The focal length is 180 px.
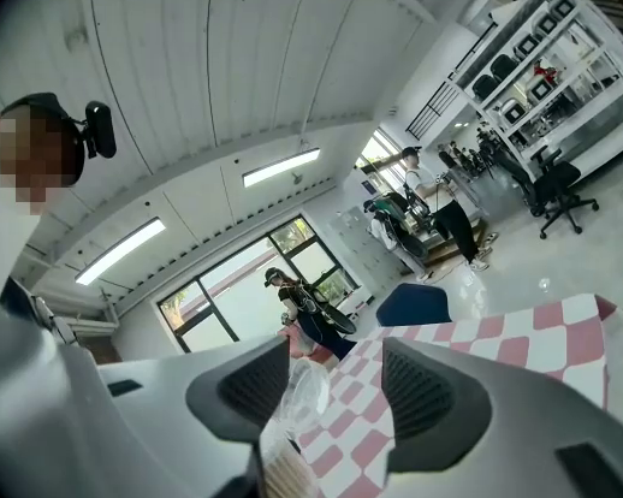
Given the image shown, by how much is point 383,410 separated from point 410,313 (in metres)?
0.607

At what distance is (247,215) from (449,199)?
3404 mm

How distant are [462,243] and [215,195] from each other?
3.373 meters

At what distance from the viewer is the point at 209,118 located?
1.450 m

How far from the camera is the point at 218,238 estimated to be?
3.343m

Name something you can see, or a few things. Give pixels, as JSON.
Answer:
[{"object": "swabs", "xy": [286, 476]}, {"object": "clear lid", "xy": [301, 393]}]

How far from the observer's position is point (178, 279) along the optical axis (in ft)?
9.946

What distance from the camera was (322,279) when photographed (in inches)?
155.43

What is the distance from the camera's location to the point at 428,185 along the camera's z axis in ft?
5.924

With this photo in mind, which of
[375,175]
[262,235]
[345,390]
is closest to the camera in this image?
[345,390]

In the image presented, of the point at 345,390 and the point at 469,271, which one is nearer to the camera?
the point at 345,390

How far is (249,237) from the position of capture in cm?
368.7

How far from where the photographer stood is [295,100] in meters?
1.850

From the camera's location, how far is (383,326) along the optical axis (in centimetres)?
78.7

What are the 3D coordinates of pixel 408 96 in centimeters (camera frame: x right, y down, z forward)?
(370.8, -622.5, 539.8)

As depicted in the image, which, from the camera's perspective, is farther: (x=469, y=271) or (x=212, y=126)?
(x=469, y=271)

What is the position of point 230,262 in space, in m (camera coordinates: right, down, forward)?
(-1.666, 0.279, 3.620)

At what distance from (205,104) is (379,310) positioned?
2.143 metres
